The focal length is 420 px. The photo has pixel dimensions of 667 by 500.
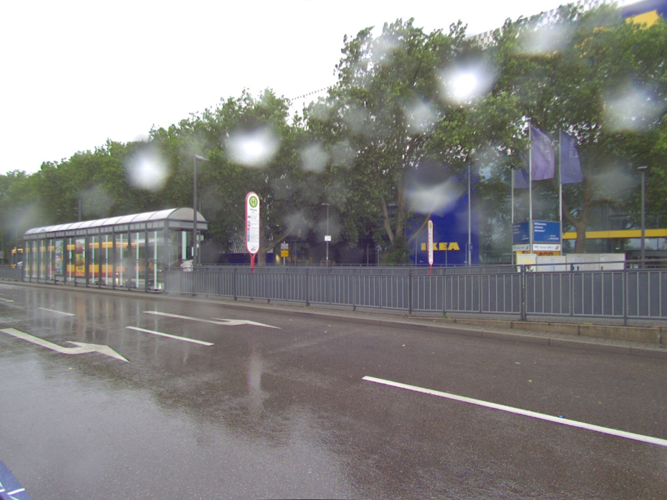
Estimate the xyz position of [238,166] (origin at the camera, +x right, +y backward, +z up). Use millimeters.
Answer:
(-8642, -37318, 7339)

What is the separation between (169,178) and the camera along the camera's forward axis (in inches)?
1508

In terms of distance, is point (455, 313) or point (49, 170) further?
point (49, 170)

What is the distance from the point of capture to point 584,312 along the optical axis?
22.5ft

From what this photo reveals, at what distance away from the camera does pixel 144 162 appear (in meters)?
46.0

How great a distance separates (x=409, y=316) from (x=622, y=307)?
3519mm

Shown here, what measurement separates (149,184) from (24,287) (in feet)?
75.7

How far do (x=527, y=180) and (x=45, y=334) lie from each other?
33.3 metres

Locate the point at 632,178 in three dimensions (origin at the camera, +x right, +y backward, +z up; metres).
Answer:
(20.49, -29.69, 4.79)

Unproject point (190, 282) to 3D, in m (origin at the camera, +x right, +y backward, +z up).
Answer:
(-4.67, -13.37, -1.04)

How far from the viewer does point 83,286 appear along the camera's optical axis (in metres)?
19.2

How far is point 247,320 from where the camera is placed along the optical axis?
38.4ft

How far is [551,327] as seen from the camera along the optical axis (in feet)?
22.9

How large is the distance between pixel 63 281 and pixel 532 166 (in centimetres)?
3012

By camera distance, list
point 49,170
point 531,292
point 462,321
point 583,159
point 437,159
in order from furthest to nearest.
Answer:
1. point 49,170
2. point 583,159
3. point 437,159
4. point 462,321
5. point 531,292

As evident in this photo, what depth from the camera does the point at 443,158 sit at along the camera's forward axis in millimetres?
28121

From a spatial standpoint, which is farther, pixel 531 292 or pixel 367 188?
pixel 367 188

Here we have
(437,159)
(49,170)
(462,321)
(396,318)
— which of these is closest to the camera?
(462,321)

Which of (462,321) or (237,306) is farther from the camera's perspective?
(237,306)

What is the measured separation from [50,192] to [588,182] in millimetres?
66604

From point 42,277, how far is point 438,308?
23.3m

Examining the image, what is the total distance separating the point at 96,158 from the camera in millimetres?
61889

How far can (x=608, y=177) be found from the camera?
3200 centimetres
